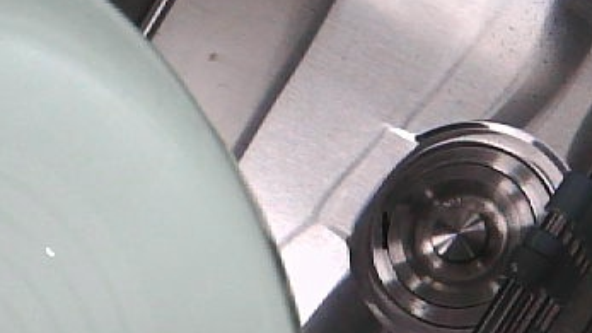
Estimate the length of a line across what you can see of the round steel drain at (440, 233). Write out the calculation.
Real size ≈ 13.3 cm
Opposite edges: (384, 324), (507, 127)
Size in the image = √((507 - 384)² + (324 - 127)²) = 232 px
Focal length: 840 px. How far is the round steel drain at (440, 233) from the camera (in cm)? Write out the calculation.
Distance = focal length · real size / size in the image = 840 · 13.3 / 232 = 48.2 cm
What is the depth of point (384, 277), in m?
0.497
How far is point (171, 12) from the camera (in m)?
0.530
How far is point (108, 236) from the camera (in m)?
0.146
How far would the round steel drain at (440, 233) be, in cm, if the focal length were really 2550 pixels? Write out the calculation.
Distance = focal length · real size / size in the image = 2550 · 13.3 / 232 = 146.2 cm
